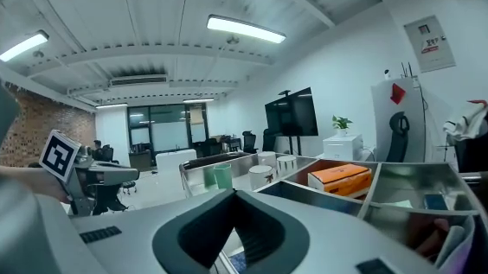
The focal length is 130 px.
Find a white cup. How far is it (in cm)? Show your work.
Position in the image: (261, 175)
Endpoints: (249, 178), (273, 174)
Apparent span = √((273 - 249)² + (178 - 174)²) = 24 px
Real span ≈ 7.3 cm
Depth = focal length × real span / apparent span = 130 × 7.3 / 24 = 39.5 cm
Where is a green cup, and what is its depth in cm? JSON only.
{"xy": [223, 170], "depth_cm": 45.8}
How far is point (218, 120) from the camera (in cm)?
474.9
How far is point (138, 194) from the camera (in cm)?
223.4
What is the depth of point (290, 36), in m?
2.09
